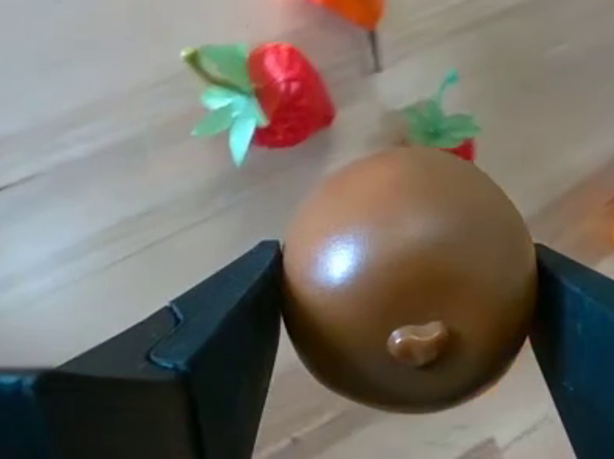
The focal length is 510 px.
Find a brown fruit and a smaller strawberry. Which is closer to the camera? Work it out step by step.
Brown fruit: at (409, 255), depth ~ 8.2 cm
Smaller strawberry: at (440, 131), depth ~ 17.6 cm
Comparison: 8.2 < 17.6
Closer to the camera: brown fruit
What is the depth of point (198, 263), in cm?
16.9
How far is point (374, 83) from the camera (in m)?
0.182
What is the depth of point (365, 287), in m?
0.082
